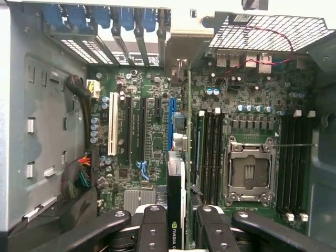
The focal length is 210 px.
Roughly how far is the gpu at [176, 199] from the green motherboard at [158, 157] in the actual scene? It comes to 17.5 centimeters.
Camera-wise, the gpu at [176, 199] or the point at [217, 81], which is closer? Should be the gpu at [176, 199].
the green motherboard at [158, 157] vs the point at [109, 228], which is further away Looks like the green motherboard at [158, 157].
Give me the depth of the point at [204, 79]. 29.3 centimeters.
